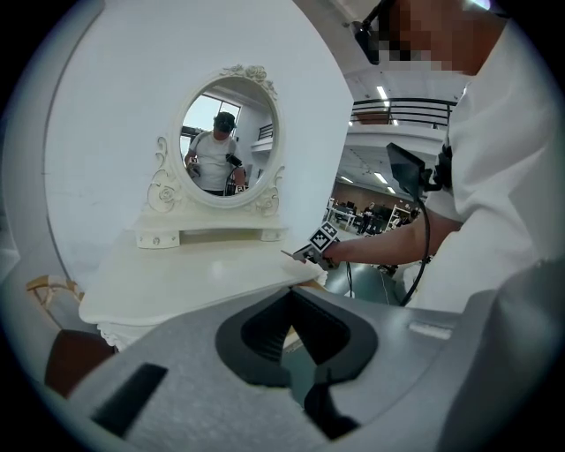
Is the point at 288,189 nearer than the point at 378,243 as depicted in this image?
No

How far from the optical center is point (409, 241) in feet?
0.88

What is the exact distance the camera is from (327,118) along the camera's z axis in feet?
2.59

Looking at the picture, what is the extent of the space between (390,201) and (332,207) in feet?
8.04

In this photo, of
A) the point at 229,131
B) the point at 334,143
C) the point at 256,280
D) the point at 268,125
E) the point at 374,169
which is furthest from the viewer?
the point at 374,169

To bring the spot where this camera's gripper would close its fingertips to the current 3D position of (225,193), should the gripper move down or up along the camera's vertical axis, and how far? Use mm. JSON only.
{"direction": "up", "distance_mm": 210}

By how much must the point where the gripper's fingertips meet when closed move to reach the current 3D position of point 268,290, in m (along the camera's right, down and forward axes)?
(-0.063, 0.169, 0.307)

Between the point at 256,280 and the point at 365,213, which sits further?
the point at 365,213

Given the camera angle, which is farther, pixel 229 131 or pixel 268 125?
pixel 268 125

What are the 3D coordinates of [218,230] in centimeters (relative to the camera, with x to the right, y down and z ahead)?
(-34.9, 3.2, 65.3)

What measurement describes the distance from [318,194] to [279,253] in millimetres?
631

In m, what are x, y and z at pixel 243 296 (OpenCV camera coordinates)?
(-0.127, 0.216, 0.364)

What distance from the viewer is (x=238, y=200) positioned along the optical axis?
25.63 inches

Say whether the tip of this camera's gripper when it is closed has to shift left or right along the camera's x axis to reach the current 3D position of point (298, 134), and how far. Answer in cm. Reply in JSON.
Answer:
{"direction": "right", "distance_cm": 7.4}

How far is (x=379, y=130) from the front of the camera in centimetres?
202.5

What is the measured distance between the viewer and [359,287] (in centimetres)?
177.0

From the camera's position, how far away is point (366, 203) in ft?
16.39

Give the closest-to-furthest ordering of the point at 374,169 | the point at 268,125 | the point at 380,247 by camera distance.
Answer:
the point at 380,247, the point at 268,125, the point at 374,169

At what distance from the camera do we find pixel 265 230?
2.267 ft

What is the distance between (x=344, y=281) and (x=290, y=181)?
1807 mm

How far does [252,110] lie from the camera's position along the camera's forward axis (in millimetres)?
542

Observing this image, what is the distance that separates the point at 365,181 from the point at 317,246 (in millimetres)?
5397

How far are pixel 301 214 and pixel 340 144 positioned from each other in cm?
70.2

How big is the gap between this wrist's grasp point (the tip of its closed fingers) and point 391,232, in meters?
0.36

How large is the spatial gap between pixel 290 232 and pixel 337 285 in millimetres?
1306

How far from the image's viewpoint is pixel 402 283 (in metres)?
1.57

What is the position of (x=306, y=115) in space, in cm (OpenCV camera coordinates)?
(13.3, -68.1, 68.4)
